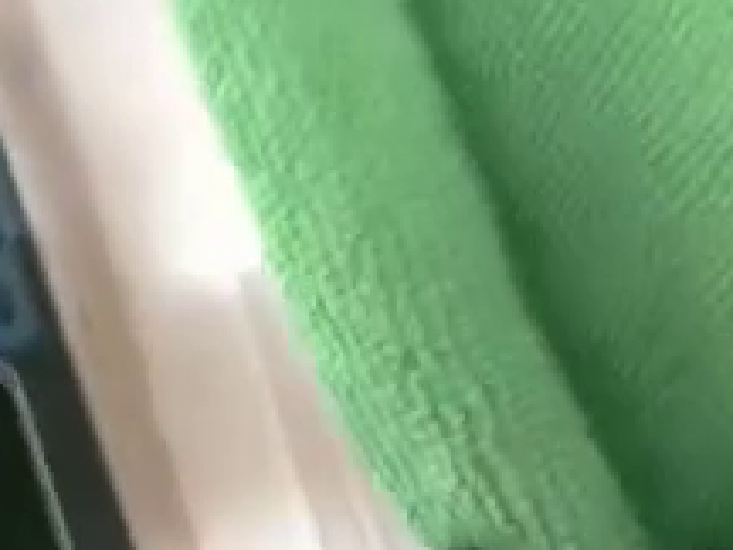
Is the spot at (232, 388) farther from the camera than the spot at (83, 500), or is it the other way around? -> It would be the spot at (83, 500).
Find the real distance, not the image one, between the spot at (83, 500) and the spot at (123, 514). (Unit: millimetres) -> About 8 mm apart.
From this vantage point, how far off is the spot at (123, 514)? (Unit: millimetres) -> It's 200 mm away.
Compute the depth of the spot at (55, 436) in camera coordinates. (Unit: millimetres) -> 196 mm.
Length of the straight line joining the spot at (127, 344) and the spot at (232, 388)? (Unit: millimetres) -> 28 mm or so.
